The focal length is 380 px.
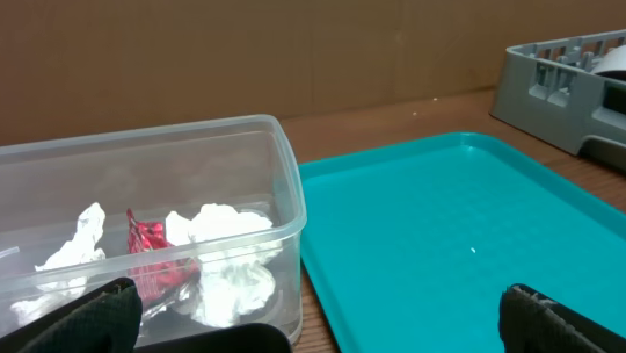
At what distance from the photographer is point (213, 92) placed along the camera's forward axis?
1.880 ft

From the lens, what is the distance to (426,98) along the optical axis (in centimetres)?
66.7

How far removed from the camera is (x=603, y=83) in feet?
1.399

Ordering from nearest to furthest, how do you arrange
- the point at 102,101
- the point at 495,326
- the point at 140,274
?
the point at 140,274, the point at 495,326, the point at 102,101

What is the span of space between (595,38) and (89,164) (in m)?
0.747

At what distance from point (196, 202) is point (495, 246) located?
0.295 metres

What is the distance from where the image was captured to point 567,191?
1.290 feet

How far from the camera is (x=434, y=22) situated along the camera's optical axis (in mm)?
601

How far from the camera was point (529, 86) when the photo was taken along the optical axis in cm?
52.2

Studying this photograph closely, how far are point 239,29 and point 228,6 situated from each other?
1.32 inches

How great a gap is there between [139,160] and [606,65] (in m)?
0.526

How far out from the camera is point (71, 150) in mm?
339

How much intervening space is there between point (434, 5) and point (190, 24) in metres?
0.374

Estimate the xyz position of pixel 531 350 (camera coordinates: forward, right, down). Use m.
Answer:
(0.083, 0.048, 0.038)

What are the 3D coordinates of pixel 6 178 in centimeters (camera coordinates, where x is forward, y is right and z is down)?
(33.8, -27.3, 0.1)

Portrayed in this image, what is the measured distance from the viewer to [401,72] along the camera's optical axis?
63.1 centimetres

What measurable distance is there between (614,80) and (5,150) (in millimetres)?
626

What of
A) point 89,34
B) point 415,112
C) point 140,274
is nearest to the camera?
point 140,274

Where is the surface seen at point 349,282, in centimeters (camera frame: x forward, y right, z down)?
(31.7, 3.1, 8.9)

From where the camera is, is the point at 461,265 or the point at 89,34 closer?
the point at 461,265

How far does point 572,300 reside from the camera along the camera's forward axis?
289 millimetres

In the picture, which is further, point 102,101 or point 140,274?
point 102,101

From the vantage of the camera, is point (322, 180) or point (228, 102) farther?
point (228, 102)
